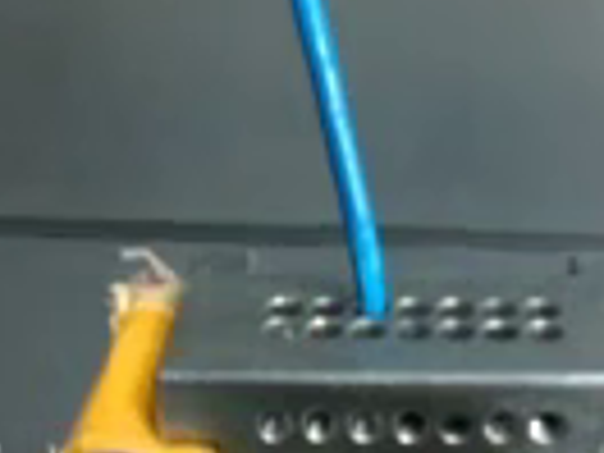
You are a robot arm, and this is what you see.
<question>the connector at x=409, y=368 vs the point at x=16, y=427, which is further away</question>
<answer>the point at x=16, y=427</answer>
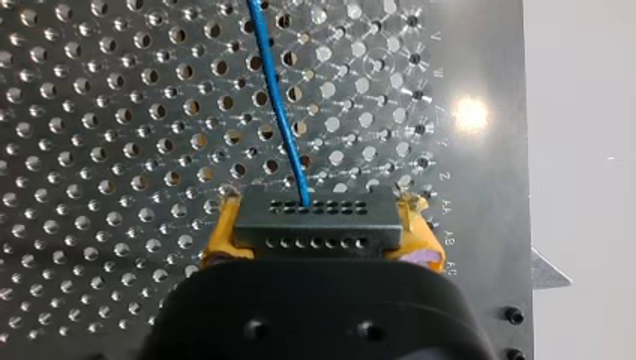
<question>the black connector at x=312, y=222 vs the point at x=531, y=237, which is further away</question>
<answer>the point at x=531, y=237</answer>
